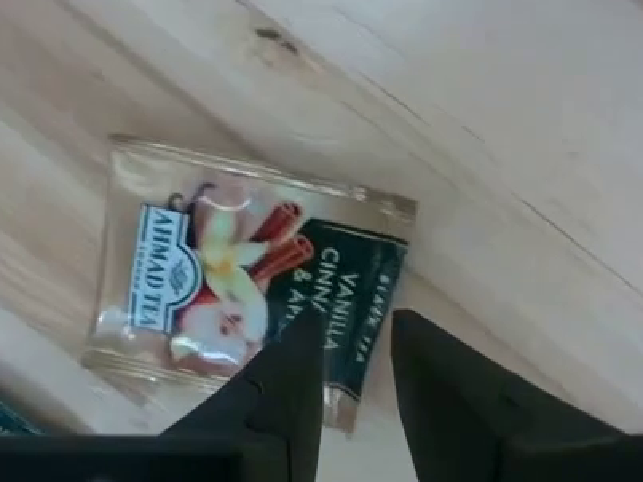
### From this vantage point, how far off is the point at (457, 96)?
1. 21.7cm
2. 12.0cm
2

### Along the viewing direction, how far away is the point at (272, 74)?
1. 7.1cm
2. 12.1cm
2

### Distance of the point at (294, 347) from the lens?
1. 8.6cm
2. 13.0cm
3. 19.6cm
1

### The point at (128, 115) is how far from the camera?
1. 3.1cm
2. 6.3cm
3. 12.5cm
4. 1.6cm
3

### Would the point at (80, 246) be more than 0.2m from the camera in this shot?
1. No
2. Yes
1

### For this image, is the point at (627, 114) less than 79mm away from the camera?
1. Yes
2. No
2

